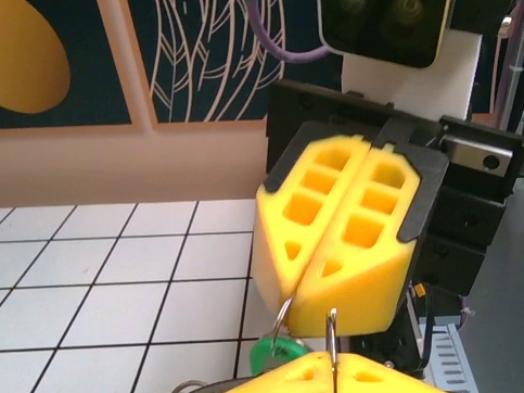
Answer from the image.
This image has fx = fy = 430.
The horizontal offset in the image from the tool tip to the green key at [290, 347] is 1 centimeter to the left.
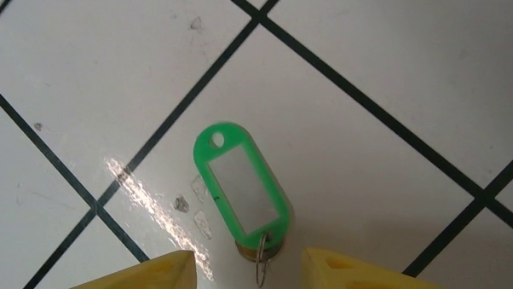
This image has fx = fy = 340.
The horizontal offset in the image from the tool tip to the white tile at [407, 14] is 6 centimeters to the right.
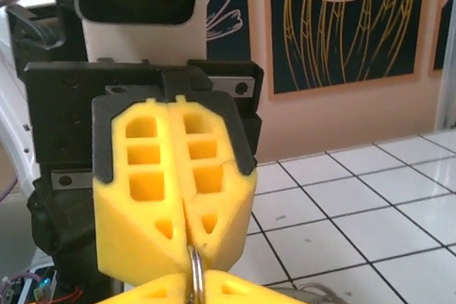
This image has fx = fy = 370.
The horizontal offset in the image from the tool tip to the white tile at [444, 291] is 27 centimeters to the right.
